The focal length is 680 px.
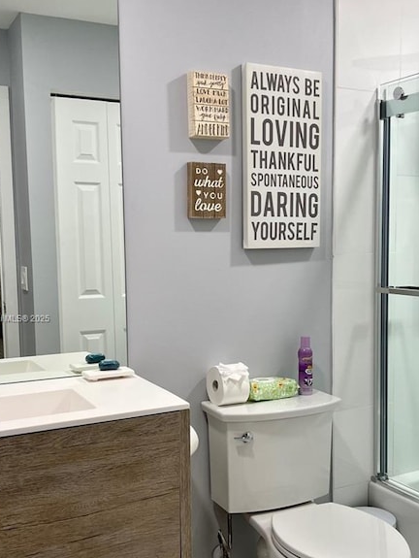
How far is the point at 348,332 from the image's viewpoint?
253 centimetres

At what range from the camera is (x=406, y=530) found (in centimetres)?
241

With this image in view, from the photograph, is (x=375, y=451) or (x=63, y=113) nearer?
(x=63, y=113)

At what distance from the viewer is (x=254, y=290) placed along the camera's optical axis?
2.33 m

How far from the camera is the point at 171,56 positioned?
84.4 inches

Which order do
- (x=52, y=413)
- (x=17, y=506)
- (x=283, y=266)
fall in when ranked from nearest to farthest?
(x=17, y=506) < (x=52, y=413) < (x=283, y=266)

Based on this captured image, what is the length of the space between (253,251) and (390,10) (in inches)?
41.5

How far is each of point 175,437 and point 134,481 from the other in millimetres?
141

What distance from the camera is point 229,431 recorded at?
6.96 ft

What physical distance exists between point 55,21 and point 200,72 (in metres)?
0.45

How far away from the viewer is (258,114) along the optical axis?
227 centimetres

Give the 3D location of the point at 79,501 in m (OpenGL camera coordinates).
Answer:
(-0.29, -0.50, -1.50)

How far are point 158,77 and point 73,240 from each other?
1.87ft

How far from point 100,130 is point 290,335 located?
95cm

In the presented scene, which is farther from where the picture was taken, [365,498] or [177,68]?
[365,498]

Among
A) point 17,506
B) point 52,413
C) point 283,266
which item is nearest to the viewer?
point 17,506

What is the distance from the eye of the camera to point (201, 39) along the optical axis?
2192 millimetres

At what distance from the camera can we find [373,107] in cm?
253

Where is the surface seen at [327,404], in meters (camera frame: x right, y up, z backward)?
(0.39, -0.42, -2.22)

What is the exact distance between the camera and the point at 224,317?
2.28 metres

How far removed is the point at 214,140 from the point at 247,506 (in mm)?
1182

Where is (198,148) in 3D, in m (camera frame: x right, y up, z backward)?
(-0.03, 0.41, -2.20)
